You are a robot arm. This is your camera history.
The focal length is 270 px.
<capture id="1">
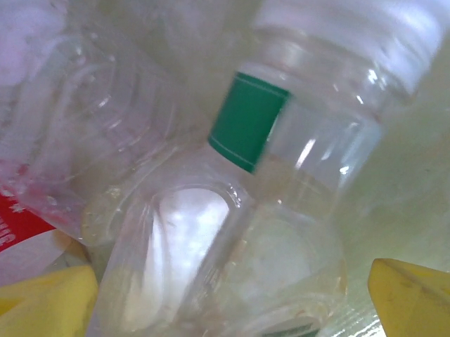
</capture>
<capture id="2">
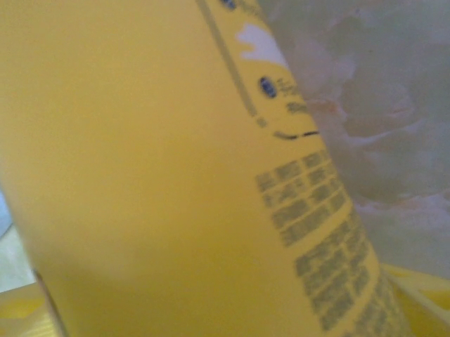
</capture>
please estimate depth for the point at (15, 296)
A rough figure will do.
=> Estimated at 3 inches.
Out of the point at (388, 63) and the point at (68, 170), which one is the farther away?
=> I'd go with the point at (388, 63).
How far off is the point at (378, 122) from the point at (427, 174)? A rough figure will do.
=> roughly 1 inch
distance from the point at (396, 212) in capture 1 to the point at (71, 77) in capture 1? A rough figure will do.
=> That's roughly 6 inches.
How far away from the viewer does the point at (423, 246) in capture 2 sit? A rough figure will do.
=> The point at (423, 246) in capture 2 sits about 4 inches away.
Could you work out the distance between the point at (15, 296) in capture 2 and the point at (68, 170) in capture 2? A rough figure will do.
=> The distance is about 2 inches.
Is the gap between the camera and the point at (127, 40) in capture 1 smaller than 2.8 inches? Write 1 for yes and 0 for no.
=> 0
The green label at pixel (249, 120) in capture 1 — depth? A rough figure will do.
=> Somewhere near 4 inches.
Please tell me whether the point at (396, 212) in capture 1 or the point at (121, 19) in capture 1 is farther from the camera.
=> Probably the point at (121, 19) in capture 1.
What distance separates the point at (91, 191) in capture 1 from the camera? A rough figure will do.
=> The depth is 6 inches.
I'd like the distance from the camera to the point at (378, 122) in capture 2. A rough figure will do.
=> Roughly 3 inches.
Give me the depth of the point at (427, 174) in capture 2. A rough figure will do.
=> Roughly 3 inches from the viewpoint.
